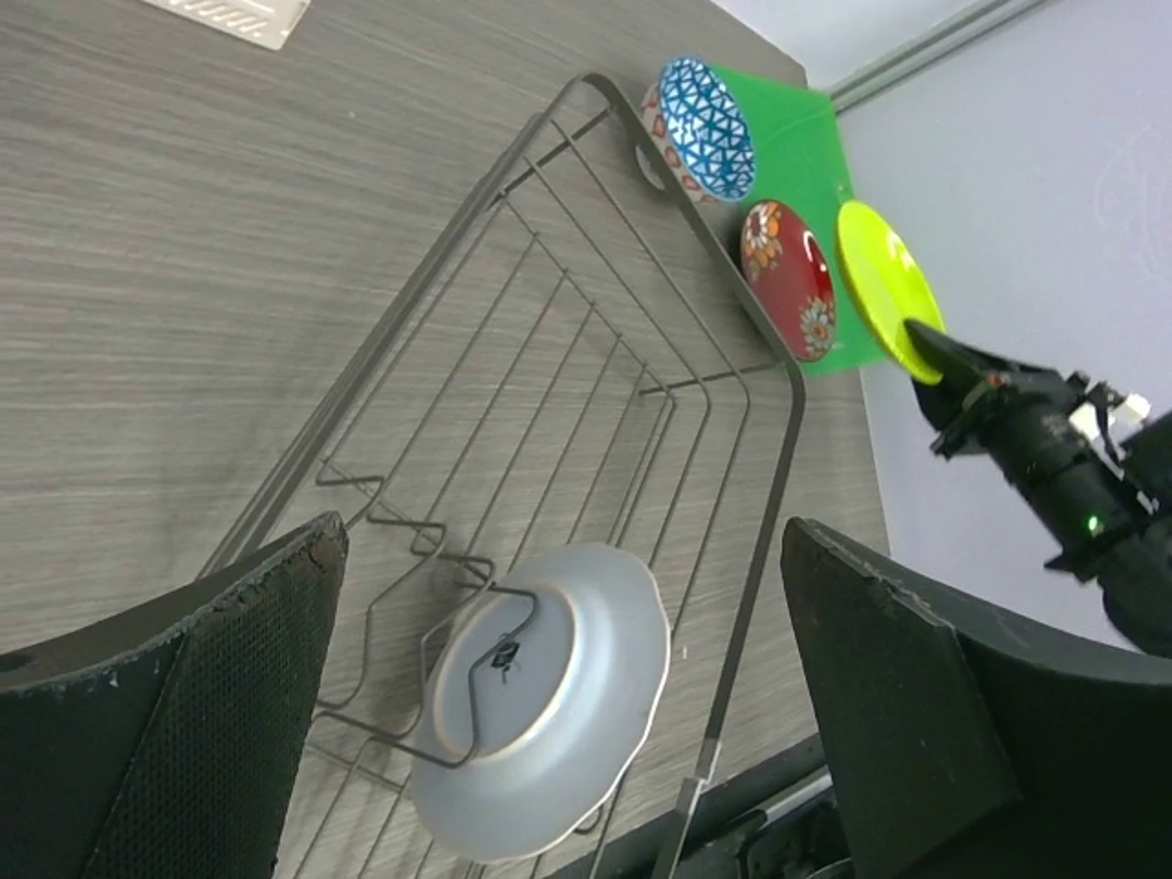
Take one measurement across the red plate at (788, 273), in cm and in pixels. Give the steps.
True size ≈ 15.7 cm
Opposite edges: (754, 206), (827, 352)
Apparent size = √((827 − 754)² + (352 − 206)²) = 163 px
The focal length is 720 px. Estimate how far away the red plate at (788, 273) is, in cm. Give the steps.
Depth = focal length × true size / apparent size = 720 × 15.7 / 163 = 69.3 cm
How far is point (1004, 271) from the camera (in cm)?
75.6
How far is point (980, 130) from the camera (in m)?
0.78
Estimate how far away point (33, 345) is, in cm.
28.2
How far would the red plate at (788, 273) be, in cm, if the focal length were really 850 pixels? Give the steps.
Depth = focal length × true size / apparent size = 850 × 15.7 / 163 = 81.9 cm
